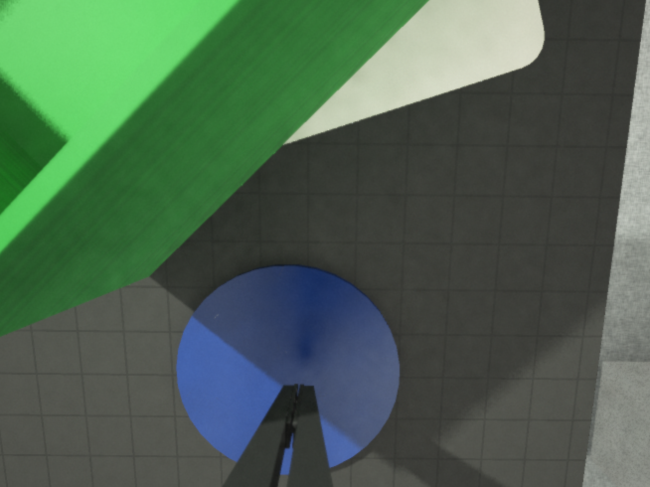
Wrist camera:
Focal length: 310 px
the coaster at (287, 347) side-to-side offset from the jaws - 0.6 centimetres to the left.
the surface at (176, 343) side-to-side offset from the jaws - 5.8 centimetres to the left.
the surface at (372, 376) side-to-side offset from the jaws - 3.2 centimetres to the right.
